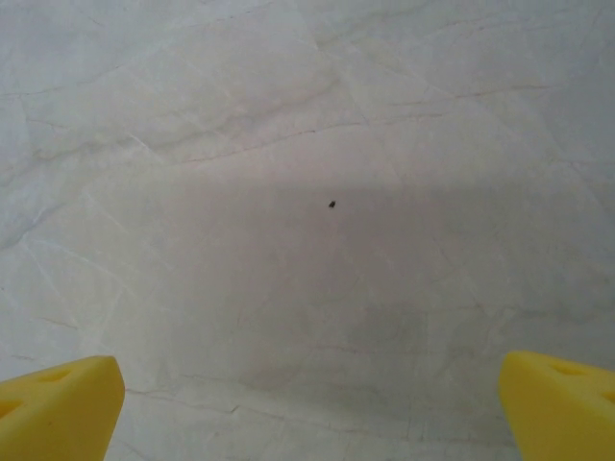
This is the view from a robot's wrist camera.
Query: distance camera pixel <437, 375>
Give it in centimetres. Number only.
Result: 12.6
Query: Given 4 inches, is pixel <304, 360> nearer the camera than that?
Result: No.
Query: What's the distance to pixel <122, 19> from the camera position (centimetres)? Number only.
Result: 19.9
